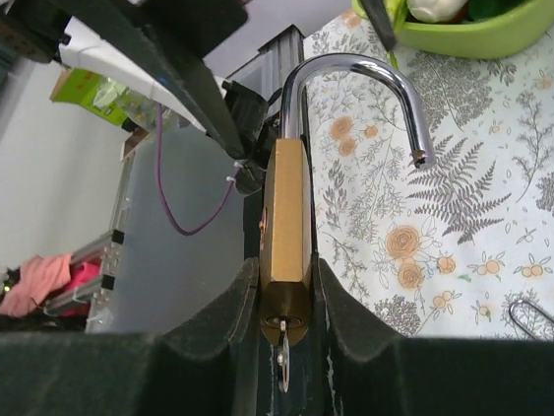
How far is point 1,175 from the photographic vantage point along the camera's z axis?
2.190 meters

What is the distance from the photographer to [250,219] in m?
0.621

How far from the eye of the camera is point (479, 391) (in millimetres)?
30

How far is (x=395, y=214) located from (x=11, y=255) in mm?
2301

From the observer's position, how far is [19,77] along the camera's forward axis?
2.408 meters

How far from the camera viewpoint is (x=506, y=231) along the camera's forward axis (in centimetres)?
36.3

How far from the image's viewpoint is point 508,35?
1.302 ft

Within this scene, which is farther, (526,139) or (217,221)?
(217,221)

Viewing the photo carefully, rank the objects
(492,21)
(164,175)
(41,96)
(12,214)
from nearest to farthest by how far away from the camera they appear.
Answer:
(492,21), (164,175), (12,214), (41,96)

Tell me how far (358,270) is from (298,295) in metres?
0.362

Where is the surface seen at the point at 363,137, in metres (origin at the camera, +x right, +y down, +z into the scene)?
(0.120, -0.097, 0.534)

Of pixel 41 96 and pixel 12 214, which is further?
pixel 41 96

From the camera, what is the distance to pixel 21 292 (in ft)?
3.047

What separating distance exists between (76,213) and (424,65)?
2.389 metres

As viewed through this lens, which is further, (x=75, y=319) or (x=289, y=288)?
(x=75, y=319)

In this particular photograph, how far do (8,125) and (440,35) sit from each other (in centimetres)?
256.6

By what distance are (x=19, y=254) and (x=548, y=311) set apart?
2.458 meters

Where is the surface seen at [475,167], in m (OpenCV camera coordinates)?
(0.216, -0.044, 0.411)

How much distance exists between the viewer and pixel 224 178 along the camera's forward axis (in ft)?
2.348

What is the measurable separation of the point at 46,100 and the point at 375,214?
264.7 centimetres

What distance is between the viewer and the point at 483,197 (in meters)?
0.392

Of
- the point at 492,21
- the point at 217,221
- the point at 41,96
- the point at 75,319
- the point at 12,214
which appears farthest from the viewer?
the point at 41,96

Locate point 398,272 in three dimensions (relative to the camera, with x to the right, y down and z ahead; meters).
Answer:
(0.133, 0.071, 0.419)
